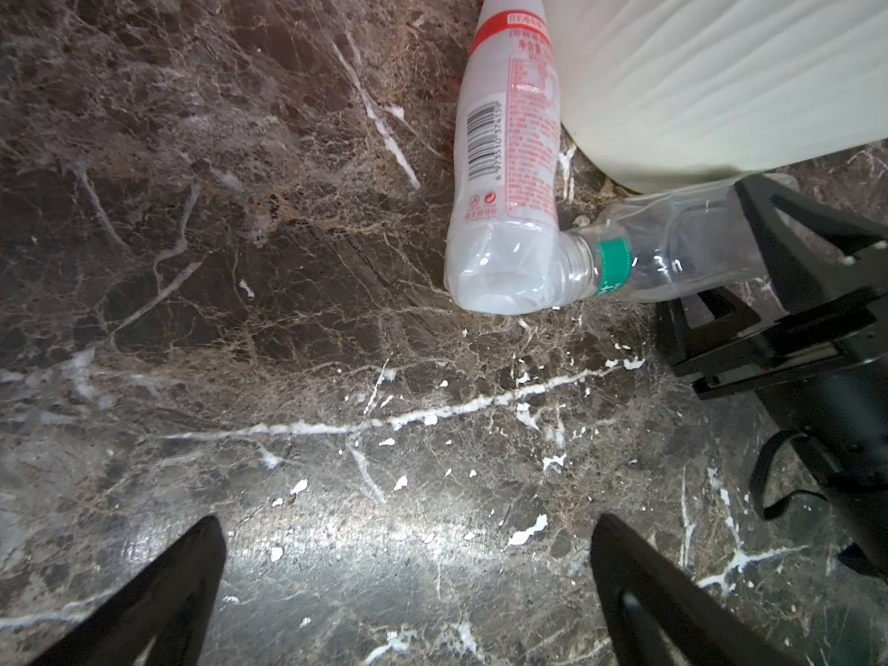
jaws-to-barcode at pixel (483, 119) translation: right 1.5 in, up 3.5 in, forward 5.7 in
